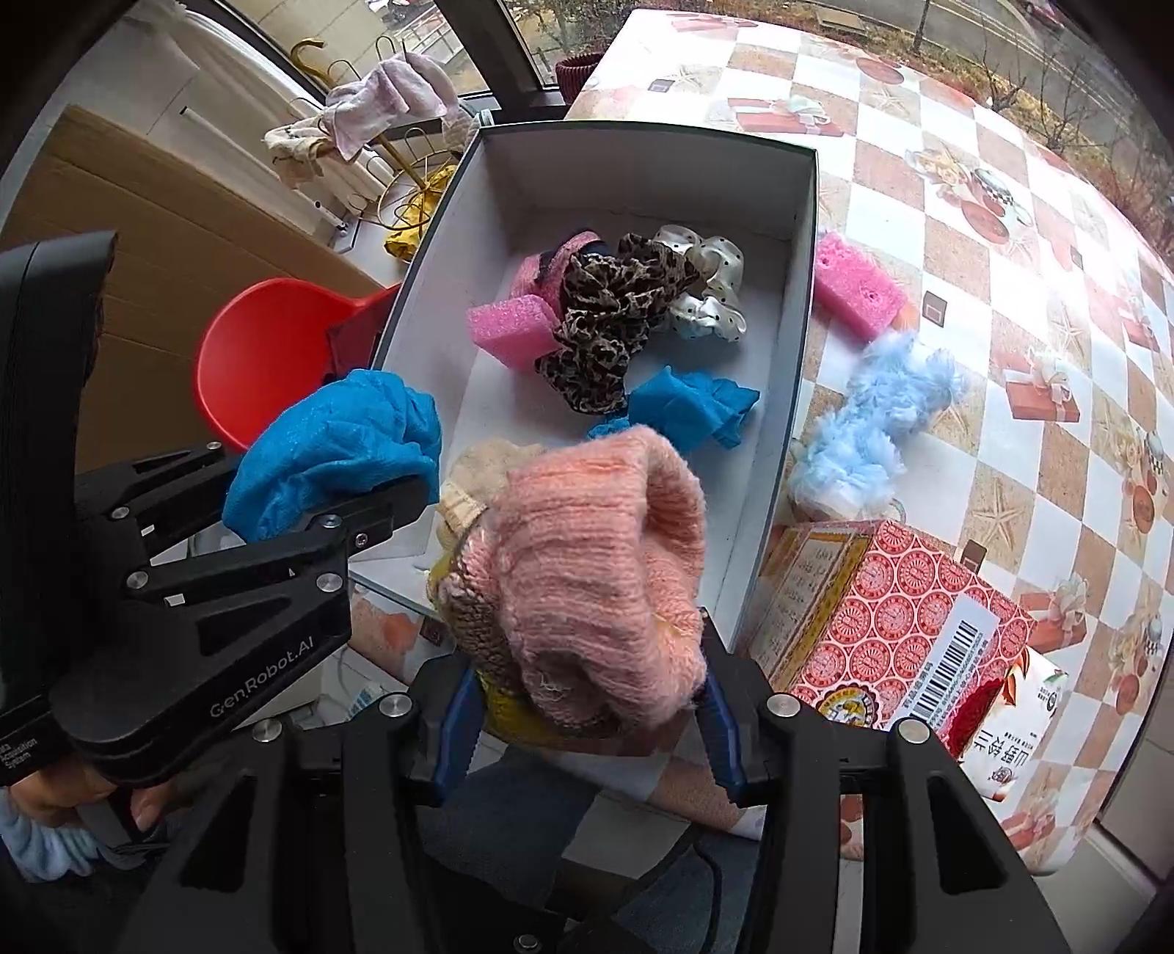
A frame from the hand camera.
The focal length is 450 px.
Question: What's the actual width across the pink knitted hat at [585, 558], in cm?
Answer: 5.3 centimeters.

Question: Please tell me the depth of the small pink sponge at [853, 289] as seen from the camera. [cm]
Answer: 22.8 centimeters.

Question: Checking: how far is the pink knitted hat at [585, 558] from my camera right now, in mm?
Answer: 70 millimeters.

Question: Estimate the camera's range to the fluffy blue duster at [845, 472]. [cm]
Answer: 20.8 centimeters.

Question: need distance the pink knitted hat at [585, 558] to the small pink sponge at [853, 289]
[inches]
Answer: 10.6 inches.

